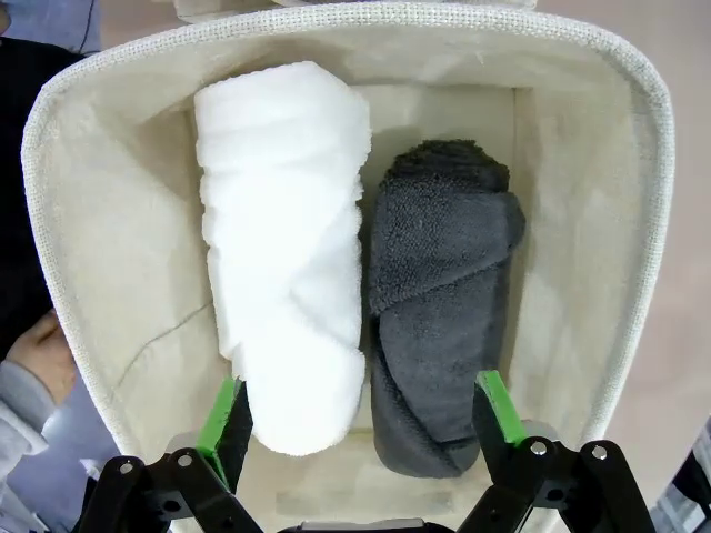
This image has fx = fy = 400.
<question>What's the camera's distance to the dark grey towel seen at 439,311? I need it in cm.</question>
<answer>Its depth is about 19.8 cm.</answer>
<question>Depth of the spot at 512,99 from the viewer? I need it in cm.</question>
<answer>Approximately 21.1 cm.</answer>
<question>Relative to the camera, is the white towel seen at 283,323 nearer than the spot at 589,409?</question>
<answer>No</answer>
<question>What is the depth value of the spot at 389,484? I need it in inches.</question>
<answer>Around 10.4 in.</answer>
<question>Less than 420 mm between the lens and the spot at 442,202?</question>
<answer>Yes</answer>
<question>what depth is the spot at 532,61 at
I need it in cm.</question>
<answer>Roughly 12.6 cm from the viewpoint.</answer>
